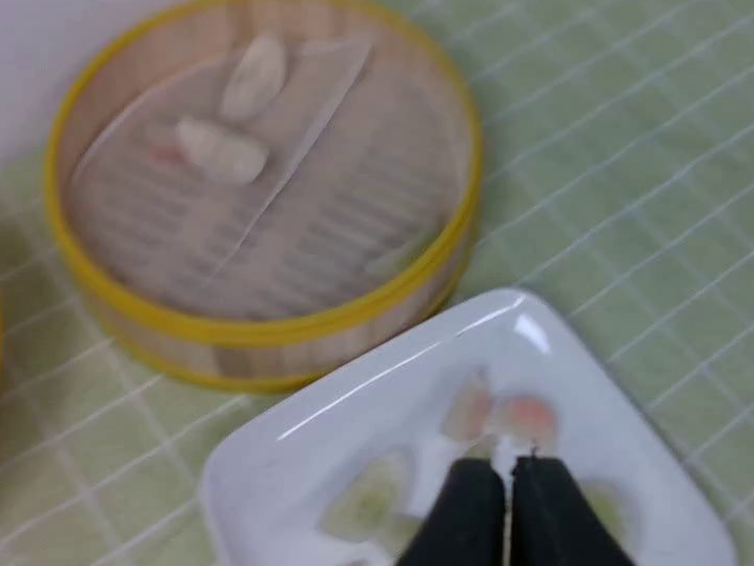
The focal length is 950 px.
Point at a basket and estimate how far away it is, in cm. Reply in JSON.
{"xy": [276, 327], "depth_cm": 51.5}
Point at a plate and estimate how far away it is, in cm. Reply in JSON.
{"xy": [306, 426], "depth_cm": 54.9}
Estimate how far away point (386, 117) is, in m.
0.650
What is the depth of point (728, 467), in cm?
57.4
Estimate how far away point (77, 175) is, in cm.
59.6
